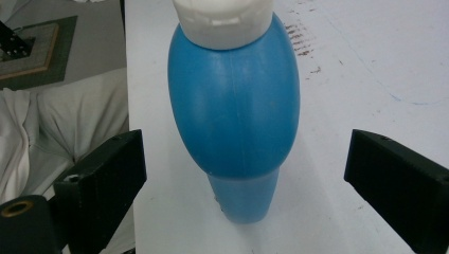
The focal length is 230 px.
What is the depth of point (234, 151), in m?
0.082
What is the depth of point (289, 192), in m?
0.222
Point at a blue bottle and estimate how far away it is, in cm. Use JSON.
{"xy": [234, 86], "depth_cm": 7.7}
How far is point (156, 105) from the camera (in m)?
0.289
